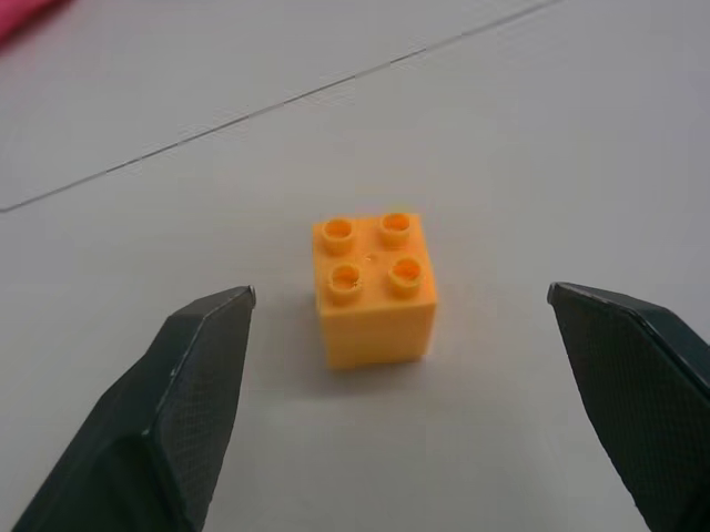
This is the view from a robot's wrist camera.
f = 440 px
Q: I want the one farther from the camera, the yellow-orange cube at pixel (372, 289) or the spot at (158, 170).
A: The spot at (158, 170)
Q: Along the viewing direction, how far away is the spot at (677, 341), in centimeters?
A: 6.4cm
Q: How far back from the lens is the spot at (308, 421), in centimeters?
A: 11.3cm
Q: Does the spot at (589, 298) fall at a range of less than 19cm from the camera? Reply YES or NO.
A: YES
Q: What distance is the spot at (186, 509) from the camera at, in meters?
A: 0.062m
